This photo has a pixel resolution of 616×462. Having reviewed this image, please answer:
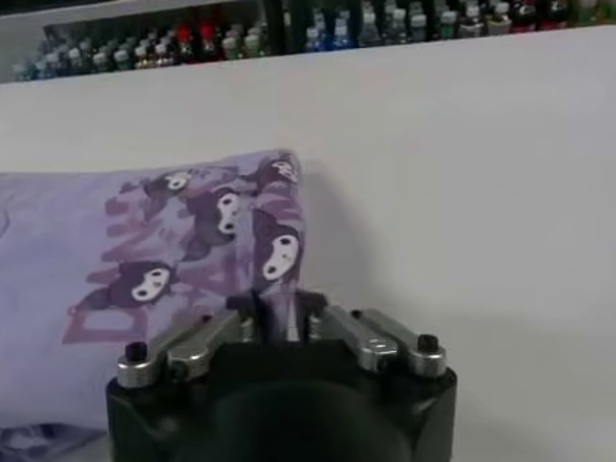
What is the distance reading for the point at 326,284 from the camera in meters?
0.273

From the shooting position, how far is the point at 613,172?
322mm

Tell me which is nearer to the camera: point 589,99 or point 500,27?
point 589,99

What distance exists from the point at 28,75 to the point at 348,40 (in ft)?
3.511

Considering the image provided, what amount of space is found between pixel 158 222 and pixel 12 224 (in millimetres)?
120

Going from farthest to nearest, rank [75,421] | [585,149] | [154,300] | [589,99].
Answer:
1. [589,99]
2. [585,149]
3. [154,300]
4. [75,421]

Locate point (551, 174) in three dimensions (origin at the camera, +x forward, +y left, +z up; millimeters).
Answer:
(328, -174, 40)

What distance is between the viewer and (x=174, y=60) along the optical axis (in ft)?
4.559

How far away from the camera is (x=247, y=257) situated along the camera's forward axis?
24.6 centimetres

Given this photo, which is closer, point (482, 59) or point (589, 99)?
point (589, 99)

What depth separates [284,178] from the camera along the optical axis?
30.3 centimetres

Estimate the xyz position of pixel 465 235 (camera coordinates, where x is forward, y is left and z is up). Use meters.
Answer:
(0.292, -0.101, -0.003)

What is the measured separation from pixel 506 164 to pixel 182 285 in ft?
0.833

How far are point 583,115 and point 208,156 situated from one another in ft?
1.053

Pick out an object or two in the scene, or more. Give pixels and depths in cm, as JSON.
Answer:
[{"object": "shirt", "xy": [90, 273], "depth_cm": 26.6}]

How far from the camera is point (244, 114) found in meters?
0.451

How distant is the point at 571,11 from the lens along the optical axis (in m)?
1.235

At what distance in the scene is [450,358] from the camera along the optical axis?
0.227m
